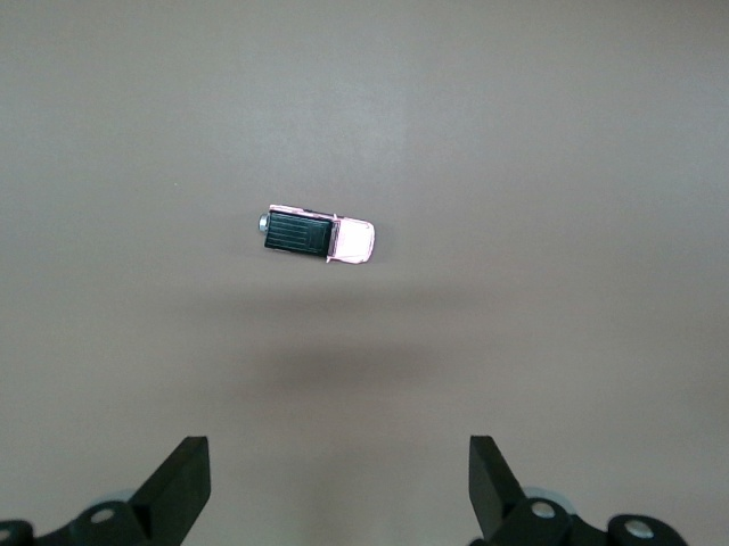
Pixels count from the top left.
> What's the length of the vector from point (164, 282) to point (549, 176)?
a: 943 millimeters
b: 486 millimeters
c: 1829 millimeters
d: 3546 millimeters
b
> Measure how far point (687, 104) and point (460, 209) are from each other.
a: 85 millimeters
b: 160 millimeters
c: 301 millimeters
c
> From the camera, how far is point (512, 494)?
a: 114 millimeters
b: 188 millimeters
a
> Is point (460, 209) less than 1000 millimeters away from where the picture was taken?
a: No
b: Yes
b
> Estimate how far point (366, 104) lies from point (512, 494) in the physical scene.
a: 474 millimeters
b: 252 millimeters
a
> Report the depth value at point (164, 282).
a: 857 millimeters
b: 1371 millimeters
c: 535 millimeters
c
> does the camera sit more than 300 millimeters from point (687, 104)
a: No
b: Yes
b
